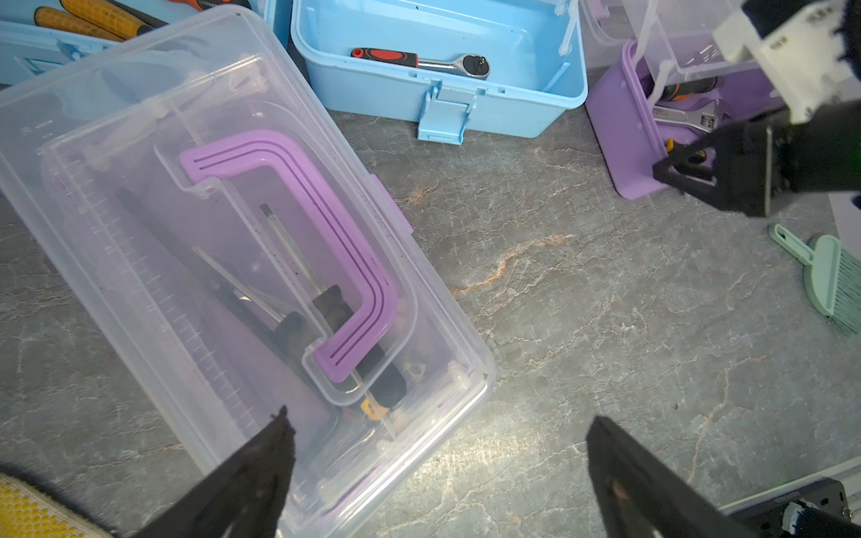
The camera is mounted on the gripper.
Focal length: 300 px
How much do the fingers need to go left or right to get in line with the lid @ [189, 187]? Reply in plain English.
It's 12.2 centimetres to the left.
Please tell me the depth of the lid @ [189, 187] as seen from the camera. Reply in plain English.
Roughly 15.2 centimetres.
In the direction the gripper is pointing, how far off is the ratchet wrench @ [471, 66]? Reply in plain English.
32.6 centimetres along the approach axis.
how much do we shift the wrist sideways to center the fingers on the ratchet wrench @ [471, 66]
Reply in plain English.
From here, 4.3 centimetres to the right.
